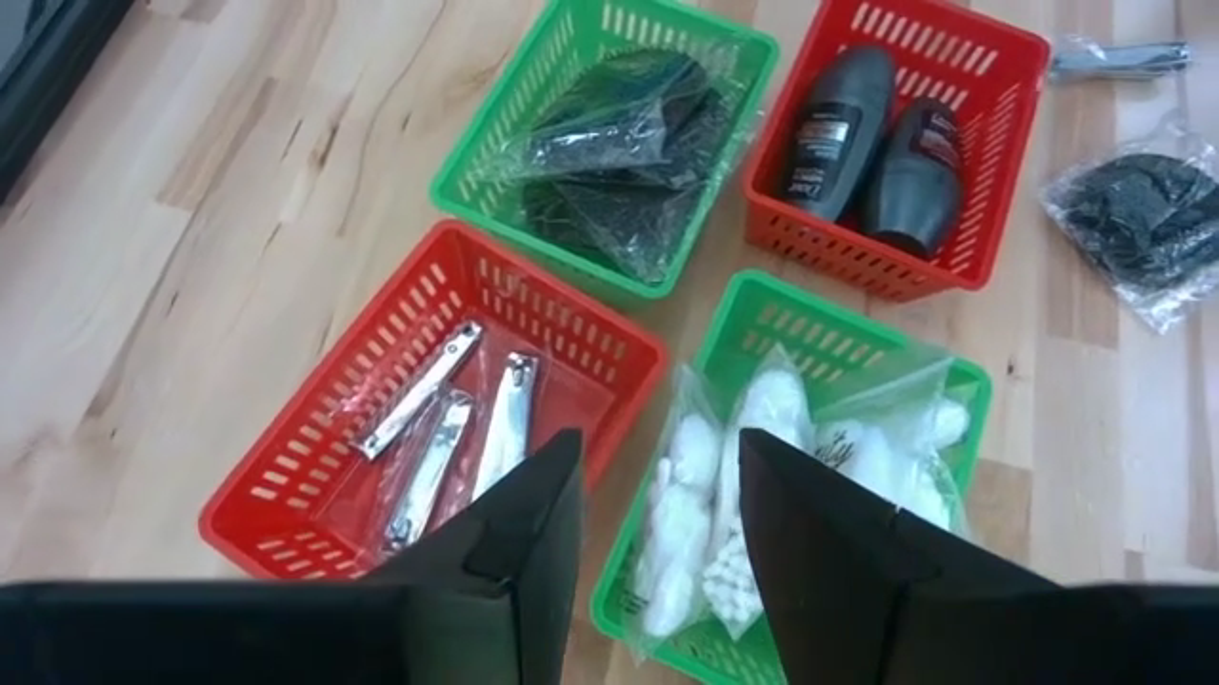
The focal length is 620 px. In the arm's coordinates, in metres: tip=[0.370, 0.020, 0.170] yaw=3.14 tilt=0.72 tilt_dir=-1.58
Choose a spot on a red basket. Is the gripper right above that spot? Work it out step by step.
Red basket: at (972, 59)
Going straight down, the gripper lands at: (641, 522)
Gap right in the picture ≈ 0.181 m
Gap up in the picture ≈ 0.238 m
Picture right, in the arm's axes = (cos(yaw), sin(yaw)) = (cos(3.14), sin(3.14)) = (-1.000, 0.002)
Picture up, in the arm's axes = (-sin(yaw), cos(yaw)) = (-0.002, -1.000)
Move = gap right · picture right + gap up · picture up = 0.181 · (-1.000, 0.002) + 0.238 · (-0.002, -1.000) = (-0.181, -0.238) m
Target = tip + move = (0.370, 0.020) + (-0.181, -0.238) = (0.189, -0.218) m
Distance to move = √((-0.181)² + (-0.238)²) = 0.299 m
Lined up (within 0.02 m)? 0.299 ≥ 0.02, so no
